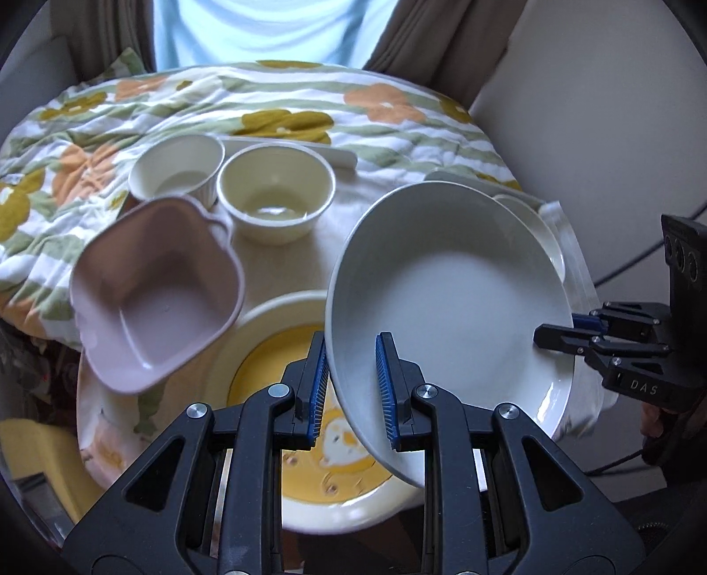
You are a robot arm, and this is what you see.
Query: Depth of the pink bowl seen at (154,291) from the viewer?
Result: about 20.4cm
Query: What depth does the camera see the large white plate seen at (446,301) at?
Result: about 14.7cm
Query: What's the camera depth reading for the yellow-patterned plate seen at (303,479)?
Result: about 15.5cm
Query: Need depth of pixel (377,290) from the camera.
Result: about 13.0cm
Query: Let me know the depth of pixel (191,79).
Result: about 61.6cm
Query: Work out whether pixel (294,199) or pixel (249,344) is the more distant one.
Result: pixel (294,199)
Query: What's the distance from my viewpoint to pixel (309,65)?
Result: about 82.0cm
